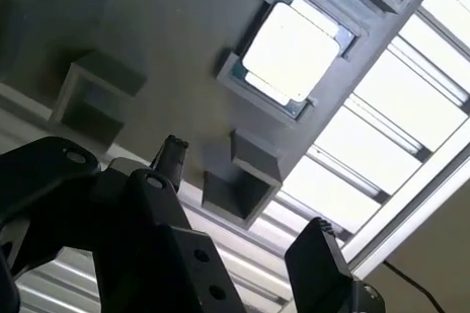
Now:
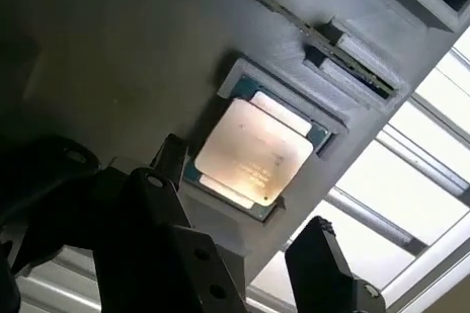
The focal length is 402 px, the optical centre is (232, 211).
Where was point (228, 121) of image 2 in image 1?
[271, 22]
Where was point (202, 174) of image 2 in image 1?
[247, 72]
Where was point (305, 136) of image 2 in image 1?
[333, 37]
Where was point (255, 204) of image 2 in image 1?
[290, 100]
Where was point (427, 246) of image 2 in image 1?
[432, 152]
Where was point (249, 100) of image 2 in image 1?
[289, 4]
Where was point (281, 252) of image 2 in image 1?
[306, 157]
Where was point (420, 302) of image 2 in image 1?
[426, 208]
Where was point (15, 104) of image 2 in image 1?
[95, 12]
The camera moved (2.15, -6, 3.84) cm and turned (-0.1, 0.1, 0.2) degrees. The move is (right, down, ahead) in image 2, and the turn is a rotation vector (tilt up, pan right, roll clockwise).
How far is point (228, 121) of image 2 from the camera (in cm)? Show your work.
Same point in image 1: (271, 22)
Lens distortion: small
Without the rotation = (271, 22) rotated by (0.1, -0.1, -0.2) degrees = (270, 21)
Parallax in y = 21 - 121 = -100 px
Pixels from centre = 21 - 211 = -190 px
Depth = (focal length * move down - pixels from centre * move ahead) / parallax = (402 * (-6) - (-190) * 3.84) / (-100) = (-2412 - (-729.6)) / (-100) = -1682.4 / (-100) = 16.8 cm
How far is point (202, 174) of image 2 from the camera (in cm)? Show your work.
Same point in image 1: (247, 72)
Lens distortion: small
Without the rotation = (247, 72) rotated by (0.1, -0.1, -0.2) degrees = (246, 71)
Parallax in y = 71 - 174 = -103 px
Pixels from centre = 71 - 211 = -140 px
Depth = (focal length * move down - pixels from centre * move ahead) / parallax = (402 * (-6) - (-140) * 3.84) / (-103) = (-2412 - (-537.6)) / (-103) = -1874.4 / (-103) = 18.2 cm
